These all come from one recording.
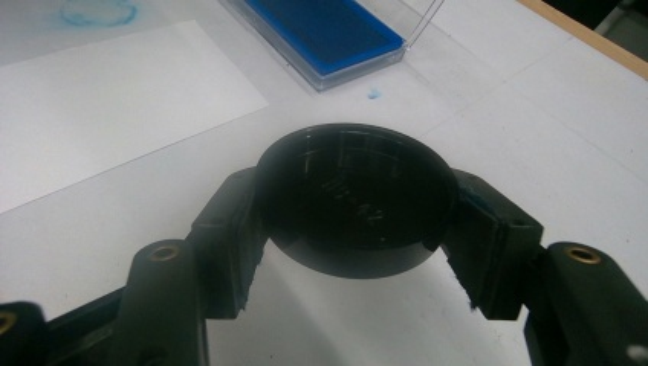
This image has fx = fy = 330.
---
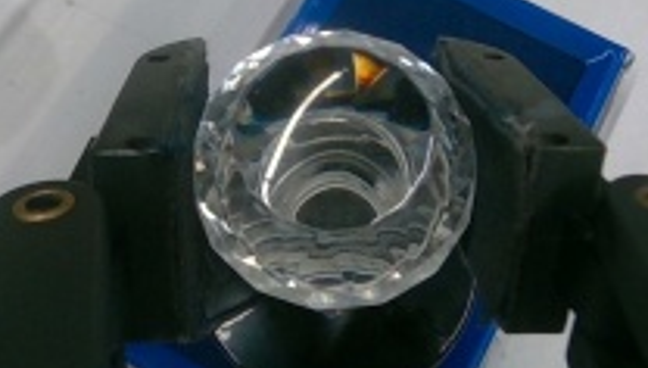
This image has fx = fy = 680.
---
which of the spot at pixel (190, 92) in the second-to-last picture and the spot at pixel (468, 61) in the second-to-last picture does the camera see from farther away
That would be the spot at pixel (468, 61) in the second-to-last picture.

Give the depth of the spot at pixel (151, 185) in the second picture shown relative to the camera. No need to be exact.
Close to 0.08 m.

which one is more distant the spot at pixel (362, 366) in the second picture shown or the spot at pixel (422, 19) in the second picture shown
The spot at pixel (422, 19) in the second picture shown, by depth.

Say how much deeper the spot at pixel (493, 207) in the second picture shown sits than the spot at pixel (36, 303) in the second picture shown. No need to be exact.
About 0.03 m further away.

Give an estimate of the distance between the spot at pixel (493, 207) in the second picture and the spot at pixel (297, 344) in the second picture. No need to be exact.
It's about 0.04 m.

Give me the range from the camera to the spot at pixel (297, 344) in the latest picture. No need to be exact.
It's about 0.11 m away.

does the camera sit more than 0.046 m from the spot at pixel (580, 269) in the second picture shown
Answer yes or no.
yes

